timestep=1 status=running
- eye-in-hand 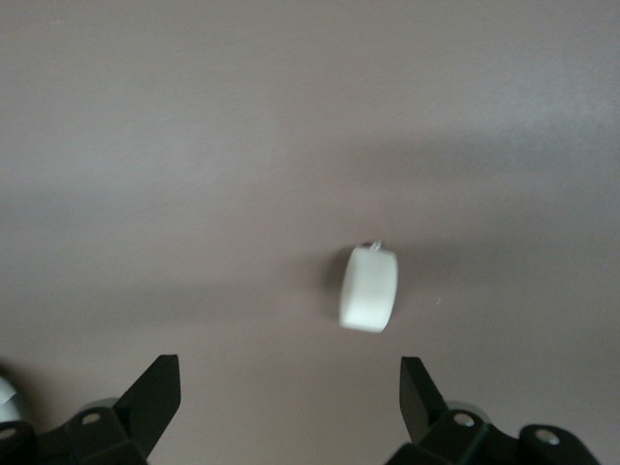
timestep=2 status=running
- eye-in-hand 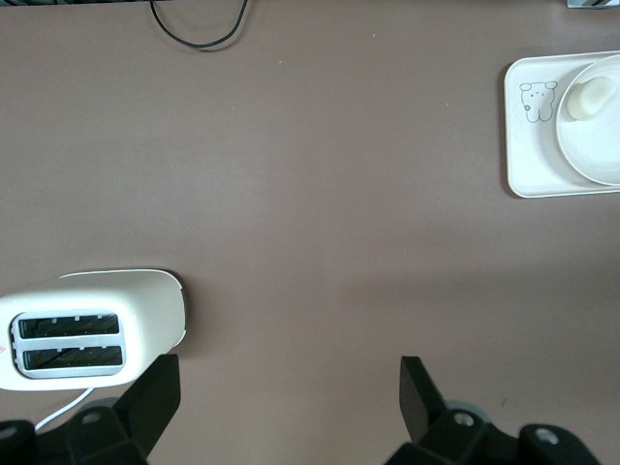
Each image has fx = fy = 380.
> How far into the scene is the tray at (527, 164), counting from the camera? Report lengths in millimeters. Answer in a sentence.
The tray at (527, 164) is at a depth of 609 millimeters.
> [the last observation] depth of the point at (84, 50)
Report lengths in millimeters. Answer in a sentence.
The z-distance from the camera to the point at (84, 50) is 600 millimeters.
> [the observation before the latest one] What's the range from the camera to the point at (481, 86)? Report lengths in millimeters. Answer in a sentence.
Measured from the camera, the point at (481, 86) is 283 millimeters away.
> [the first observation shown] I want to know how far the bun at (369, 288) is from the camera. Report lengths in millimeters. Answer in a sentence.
The bun at (369, 288) appears at a camera distance of 279 millimeters.
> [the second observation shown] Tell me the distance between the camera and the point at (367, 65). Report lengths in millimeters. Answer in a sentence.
Seen from the camera, the point at (367, 65) lies at a depth of 601 millimeters.
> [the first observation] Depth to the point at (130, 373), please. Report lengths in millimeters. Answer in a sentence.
Looking through the camera, the point at (130, 373) is about 331 millimeters away.
